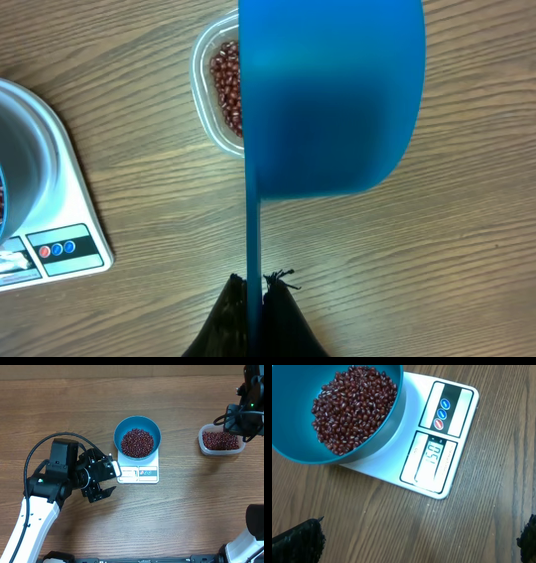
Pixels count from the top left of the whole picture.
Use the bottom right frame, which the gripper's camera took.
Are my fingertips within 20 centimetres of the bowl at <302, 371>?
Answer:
no
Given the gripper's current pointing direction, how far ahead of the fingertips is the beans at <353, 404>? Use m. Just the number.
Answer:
0.186
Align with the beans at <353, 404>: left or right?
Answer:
left
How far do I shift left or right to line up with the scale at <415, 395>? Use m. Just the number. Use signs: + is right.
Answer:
-0.015
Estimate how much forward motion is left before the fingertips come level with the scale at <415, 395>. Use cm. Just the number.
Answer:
22.0
